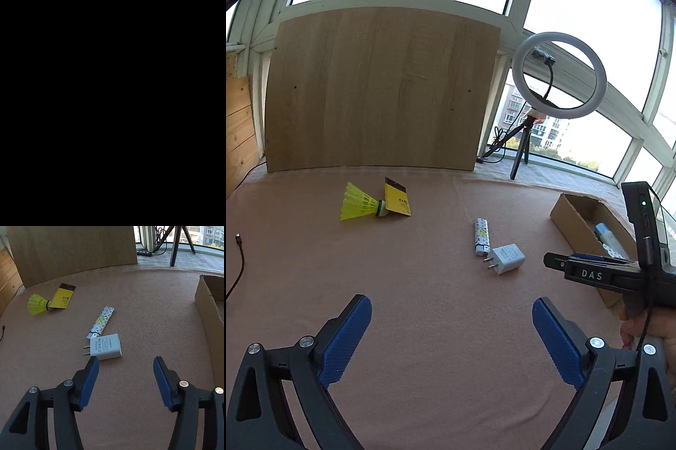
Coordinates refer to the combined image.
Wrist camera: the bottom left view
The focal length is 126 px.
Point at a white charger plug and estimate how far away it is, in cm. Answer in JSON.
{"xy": [106, 347], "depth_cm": 18.7}
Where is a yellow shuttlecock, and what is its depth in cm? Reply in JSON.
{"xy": [37, 305], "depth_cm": 27.1}
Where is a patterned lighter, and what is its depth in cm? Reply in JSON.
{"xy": [102, 323], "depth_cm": 23.2}
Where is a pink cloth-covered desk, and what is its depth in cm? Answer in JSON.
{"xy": [145, 299], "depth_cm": 26.5}
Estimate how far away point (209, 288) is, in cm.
21.3
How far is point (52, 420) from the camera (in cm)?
14.0
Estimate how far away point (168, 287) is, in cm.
27.9
